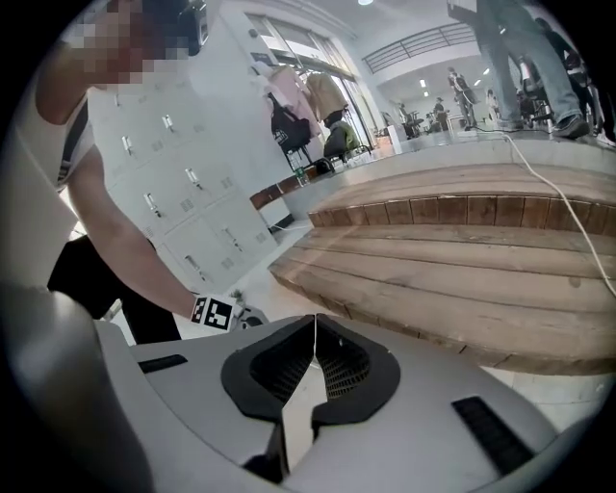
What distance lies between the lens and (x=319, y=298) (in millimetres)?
408

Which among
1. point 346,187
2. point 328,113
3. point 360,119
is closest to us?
point 346,187

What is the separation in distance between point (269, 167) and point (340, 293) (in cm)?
154.5

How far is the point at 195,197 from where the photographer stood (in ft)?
2.35

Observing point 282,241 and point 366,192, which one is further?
point 282,241

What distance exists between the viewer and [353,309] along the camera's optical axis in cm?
30.6

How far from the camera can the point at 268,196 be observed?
145.4 cm

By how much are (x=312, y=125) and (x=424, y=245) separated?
1500mm

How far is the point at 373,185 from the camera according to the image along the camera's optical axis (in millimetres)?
635

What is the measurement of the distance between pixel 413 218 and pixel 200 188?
1.08 meters

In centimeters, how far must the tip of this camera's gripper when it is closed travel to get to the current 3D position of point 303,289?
35.5

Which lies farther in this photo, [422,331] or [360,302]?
[360,302]

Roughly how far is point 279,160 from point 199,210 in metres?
1.11

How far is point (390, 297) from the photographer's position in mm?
272

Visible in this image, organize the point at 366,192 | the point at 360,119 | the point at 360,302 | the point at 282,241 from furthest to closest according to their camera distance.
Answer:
the point at 360,119, the point at 282,241, the point at 366,192, the point at 360,302

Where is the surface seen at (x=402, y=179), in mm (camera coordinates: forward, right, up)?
(529, 388, 285)

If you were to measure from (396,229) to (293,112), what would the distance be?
4.821ft

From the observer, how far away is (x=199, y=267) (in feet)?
2.50

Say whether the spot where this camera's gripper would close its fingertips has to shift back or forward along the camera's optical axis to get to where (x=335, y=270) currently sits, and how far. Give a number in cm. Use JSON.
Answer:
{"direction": "forward", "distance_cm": 32.2}

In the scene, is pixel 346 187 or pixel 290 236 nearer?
pixel 346 187

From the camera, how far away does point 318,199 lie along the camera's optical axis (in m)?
1.12

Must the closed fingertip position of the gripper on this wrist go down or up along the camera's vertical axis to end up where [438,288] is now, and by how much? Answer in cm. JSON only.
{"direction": "down", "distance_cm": 2.8}

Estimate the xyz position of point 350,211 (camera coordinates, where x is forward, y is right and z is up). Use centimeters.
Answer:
(56.9, 15.9, 14.2)

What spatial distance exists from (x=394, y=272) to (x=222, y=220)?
3.114 ft

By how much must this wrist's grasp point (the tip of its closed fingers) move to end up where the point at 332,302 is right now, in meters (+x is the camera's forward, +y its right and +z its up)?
(0.254, 0.061, -0.092)

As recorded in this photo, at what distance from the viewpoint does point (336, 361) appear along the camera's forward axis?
7.6cm

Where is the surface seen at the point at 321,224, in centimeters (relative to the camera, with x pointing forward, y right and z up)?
(74.0, 5.4, 11.2)
